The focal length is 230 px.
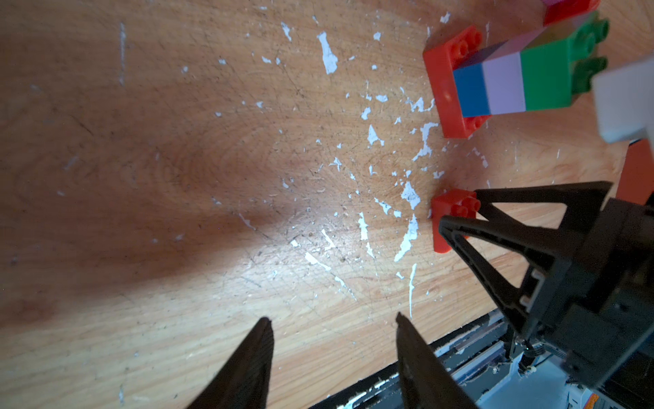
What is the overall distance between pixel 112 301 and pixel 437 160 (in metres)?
0.218

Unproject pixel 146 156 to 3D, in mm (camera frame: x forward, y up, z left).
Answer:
(100, 17, 80)

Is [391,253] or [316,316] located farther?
[391,253]

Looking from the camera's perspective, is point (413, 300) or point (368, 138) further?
point (413, 300)

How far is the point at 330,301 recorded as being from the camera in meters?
0.163

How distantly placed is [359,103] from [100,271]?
0.153m

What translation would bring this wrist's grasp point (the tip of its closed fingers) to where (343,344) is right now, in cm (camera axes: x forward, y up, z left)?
(8.1, -5.4, -1.0)

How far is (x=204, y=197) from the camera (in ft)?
0.372

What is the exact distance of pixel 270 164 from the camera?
12.6 cm

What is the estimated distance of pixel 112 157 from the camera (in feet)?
0.311

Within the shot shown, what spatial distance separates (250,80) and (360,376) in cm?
22.0

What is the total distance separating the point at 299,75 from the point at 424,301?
0.207m

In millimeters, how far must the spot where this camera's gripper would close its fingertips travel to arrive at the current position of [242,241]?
64

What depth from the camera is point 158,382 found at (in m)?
0.119

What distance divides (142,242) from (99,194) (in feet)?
0.081

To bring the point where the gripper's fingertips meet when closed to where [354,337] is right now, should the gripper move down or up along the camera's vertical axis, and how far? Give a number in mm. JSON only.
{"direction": "down", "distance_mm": 53}

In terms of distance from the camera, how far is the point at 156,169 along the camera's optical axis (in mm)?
102

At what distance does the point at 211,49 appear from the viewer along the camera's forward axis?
10.4 centimetres

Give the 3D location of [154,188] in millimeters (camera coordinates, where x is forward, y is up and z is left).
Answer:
(103, 4, 79)

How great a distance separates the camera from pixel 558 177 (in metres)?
0.306

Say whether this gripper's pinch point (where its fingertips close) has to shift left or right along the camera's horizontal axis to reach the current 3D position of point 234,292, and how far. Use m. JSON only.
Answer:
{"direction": "left", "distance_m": 0.054}

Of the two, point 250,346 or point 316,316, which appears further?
point 316,316

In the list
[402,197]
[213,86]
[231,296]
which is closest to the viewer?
[213,86]

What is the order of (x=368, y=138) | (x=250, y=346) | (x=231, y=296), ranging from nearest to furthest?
1. (x=250, y=346)
2. (x=231, y=296)
3. (x=368, y=138)

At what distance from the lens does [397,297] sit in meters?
0.196

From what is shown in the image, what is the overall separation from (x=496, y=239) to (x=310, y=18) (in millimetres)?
169

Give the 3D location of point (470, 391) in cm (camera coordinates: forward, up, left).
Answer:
(29.8, -23.6, -18.3)
